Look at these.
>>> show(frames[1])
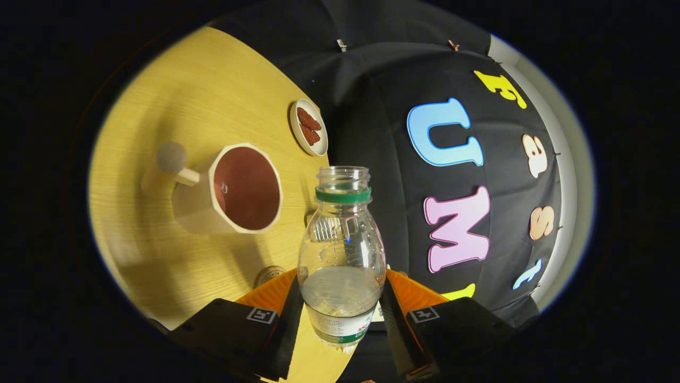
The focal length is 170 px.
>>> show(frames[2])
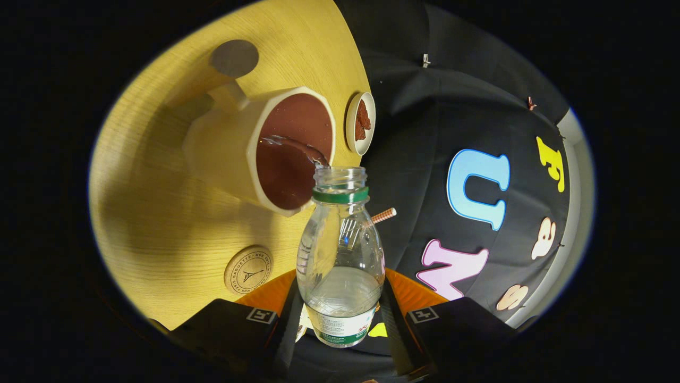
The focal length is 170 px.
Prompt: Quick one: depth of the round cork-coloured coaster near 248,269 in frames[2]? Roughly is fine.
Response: around 239 millimeters

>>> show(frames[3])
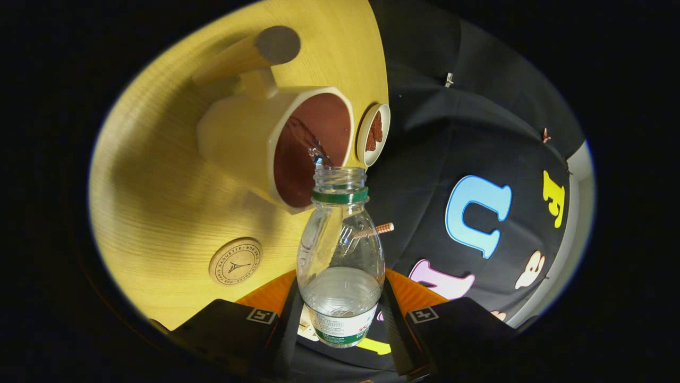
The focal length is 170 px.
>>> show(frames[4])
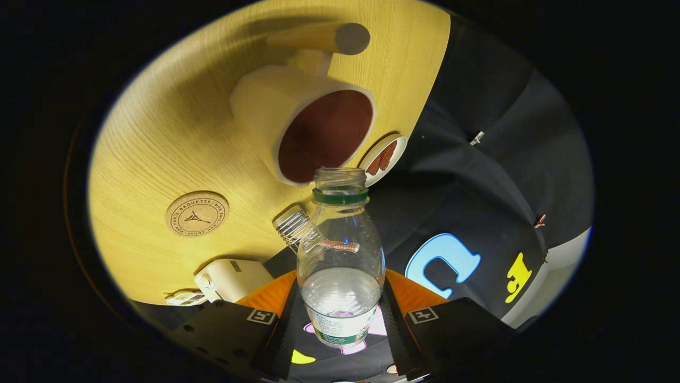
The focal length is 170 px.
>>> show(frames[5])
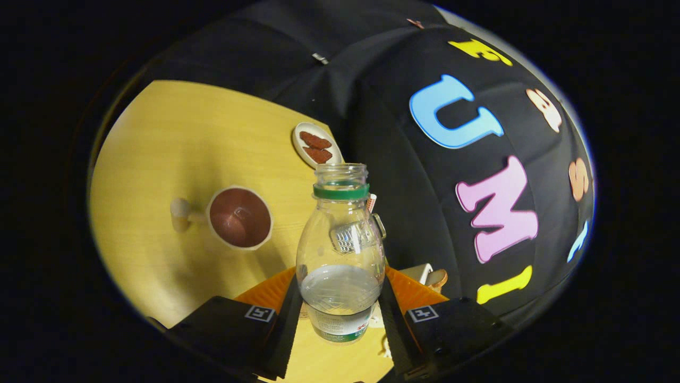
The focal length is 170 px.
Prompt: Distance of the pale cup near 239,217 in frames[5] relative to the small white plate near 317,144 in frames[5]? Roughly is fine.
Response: around 437 millimeters

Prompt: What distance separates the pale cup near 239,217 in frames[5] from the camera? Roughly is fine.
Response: around 237 millimeters

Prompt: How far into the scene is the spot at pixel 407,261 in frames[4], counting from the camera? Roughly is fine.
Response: around 570 millimeters

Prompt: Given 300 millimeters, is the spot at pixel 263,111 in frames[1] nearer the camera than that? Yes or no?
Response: no

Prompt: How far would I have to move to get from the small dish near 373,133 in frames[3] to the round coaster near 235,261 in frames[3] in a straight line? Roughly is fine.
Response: around 526 millimeters

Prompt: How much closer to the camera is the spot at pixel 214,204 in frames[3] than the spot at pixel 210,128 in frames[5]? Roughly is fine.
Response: 132 millimeters

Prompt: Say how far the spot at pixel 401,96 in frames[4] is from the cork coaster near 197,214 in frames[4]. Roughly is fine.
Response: around 531 millimeters

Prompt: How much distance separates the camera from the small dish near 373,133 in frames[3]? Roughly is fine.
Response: around 507 millimeters

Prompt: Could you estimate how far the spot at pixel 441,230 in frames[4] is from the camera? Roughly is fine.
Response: around 624 millimeters

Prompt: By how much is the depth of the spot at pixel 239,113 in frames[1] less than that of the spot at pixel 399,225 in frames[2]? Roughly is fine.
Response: 298 millimeters

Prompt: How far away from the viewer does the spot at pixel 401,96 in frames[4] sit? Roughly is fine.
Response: around 360 millimeters

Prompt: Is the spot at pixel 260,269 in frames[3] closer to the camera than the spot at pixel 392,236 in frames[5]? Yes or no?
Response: yes

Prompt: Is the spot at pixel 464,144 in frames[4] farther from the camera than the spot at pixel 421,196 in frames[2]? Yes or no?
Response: yes

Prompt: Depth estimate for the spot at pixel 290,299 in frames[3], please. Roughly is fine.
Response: around 88 millimeters

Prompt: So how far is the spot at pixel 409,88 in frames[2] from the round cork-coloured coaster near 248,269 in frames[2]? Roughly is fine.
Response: around 1002 millimeters

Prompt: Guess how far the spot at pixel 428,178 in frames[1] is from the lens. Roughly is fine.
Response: around 581 millimeters

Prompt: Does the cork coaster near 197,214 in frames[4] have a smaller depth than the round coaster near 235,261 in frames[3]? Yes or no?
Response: yes

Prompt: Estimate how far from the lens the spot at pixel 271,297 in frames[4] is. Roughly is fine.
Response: around 90 millimeters

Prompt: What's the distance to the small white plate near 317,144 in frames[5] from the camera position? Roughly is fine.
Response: around 587 millimeters

